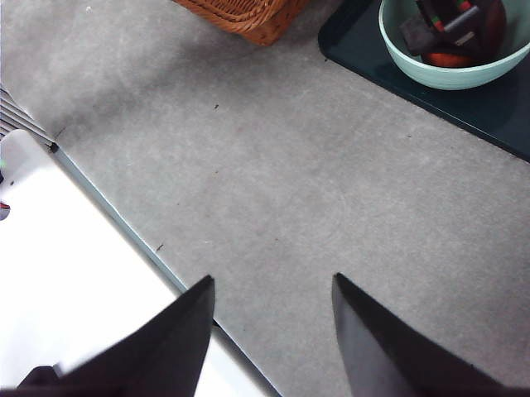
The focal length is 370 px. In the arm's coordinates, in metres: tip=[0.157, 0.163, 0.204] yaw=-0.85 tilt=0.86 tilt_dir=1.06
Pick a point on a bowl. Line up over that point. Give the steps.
Bowl: pixel (447, 74)
Going straight down, the gripper lands at: (356, 333)
Error right in the image ≈ 0.087 m
Error up in the image ≈ 0.171 m
Image right, in the arm's axes = (cos(yaw), sin(yaw)) = (cos(-0.85), sin(-0.85)) = (0.660, -0.751)
Image up, in the arm's axes = (-sin(yaw), cos(yaw)) = (0.751, 0.660)
Move = error right * image right + error up * image up = 0.087 * (0.660, -0.751) + 0.171 * (0.751, 0.660) = (0.186, 0.048) m
Target = tip + move = (0.157, 0.163) + (0.186, 0.048) = (0.343, 0.211) m
Distance to move = sqrt(0.186^2 + 0.048^2) = 0.192 m
Lined up to begin with (within 0.02 m)? 0.192 >= 0.02, so no
